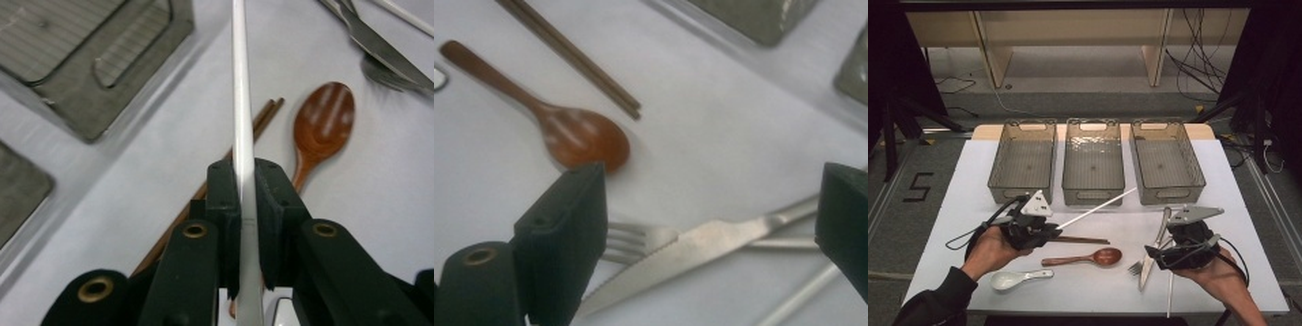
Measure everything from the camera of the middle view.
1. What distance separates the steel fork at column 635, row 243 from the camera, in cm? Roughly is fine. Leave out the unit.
20
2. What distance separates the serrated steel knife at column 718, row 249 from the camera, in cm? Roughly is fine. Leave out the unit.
19
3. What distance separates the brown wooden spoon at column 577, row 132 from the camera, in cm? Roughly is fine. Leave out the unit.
21
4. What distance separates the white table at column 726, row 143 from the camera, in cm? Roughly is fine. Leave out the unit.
22
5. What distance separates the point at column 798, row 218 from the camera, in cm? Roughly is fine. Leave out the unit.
19
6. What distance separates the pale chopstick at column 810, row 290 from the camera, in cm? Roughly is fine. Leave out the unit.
18
